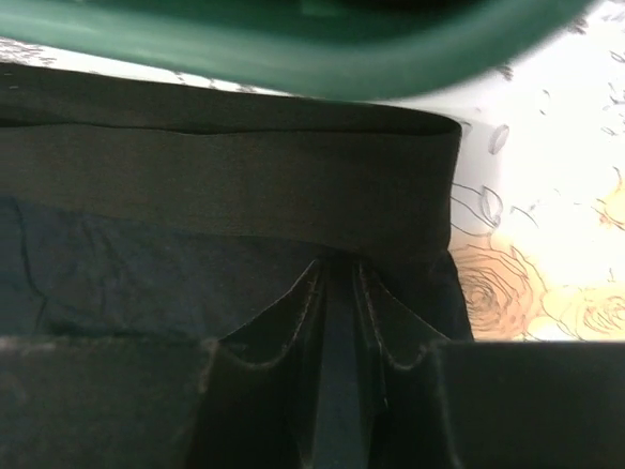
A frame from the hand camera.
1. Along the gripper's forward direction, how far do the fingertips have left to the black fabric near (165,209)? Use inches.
Approximately 1.0 inches
